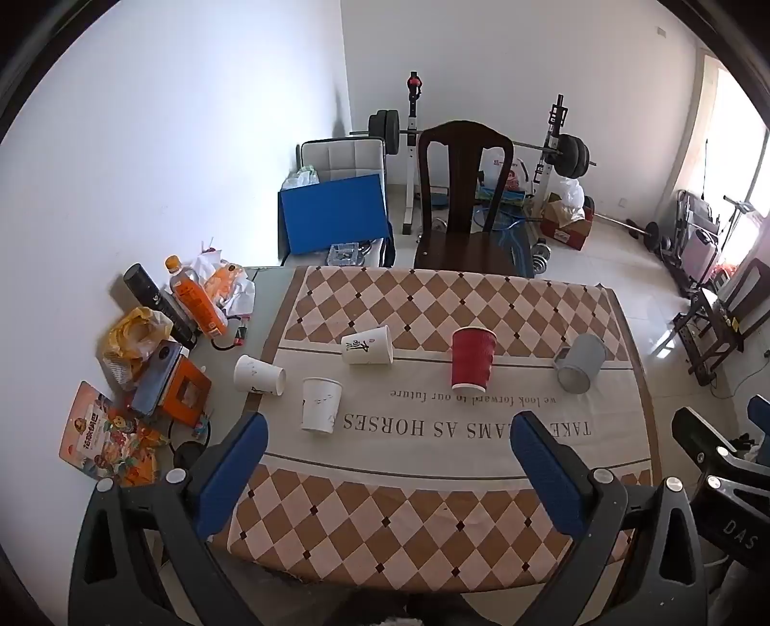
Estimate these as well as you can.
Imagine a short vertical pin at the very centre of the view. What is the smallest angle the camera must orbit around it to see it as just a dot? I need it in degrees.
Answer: 39 deg
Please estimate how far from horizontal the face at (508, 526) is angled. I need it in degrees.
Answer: 0 deg
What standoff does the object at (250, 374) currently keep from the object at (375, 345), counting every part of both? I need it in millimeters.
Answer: 116 millimetres
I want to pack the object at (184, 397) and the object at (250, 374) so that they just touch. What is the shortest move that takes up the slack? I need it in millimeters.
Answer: 82 millimetres
